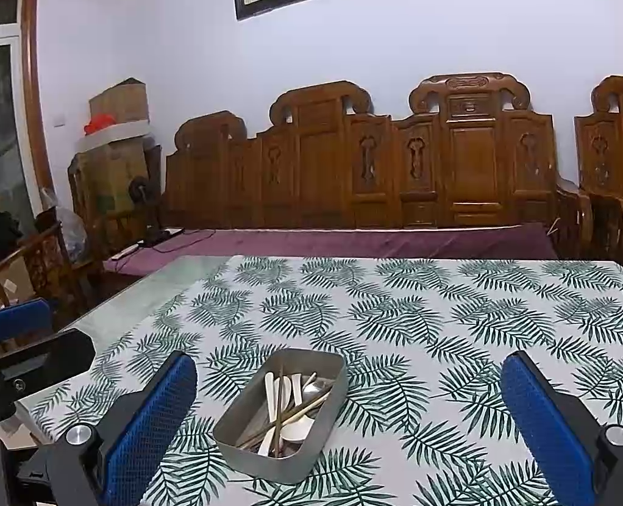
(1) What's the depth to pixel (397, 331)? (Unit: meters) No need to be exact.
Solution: 0.66 m.
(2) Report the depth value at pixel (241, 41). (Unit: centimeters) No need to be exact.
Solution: 178 cm.
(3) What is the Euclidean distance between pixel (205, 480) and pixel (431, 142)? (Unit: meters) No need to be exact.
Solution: 1.49 m.
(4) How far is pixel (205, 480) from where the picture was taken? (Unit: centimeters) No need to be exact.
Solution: 40 cm.
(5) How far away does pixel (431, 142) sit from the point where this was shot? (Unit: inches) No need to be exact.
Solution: 59 in.
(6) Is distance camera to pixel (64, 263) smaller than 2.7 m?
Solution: Yes.
